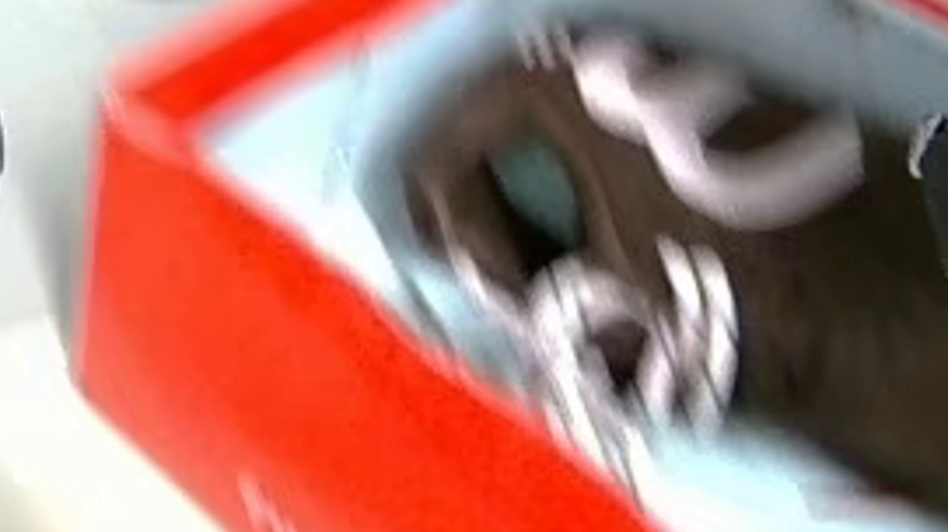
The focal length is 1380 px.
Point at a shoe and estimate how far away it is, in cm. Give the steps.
Pixel: (694, 250)
Edge pixels: (698, 437), (742, 79)
Apparent size = √((742 − 698)² + (437 − 79)²) = 361 px
Physical size ≈ 7.9 cm
Depth = focal length × physical size / apparent size = 1380 × 7.9 / 361 = 30.2 cm
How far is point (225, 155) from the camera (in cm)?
28.6
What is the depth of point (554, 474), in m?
0.201
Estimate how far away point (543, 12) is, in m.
0.336
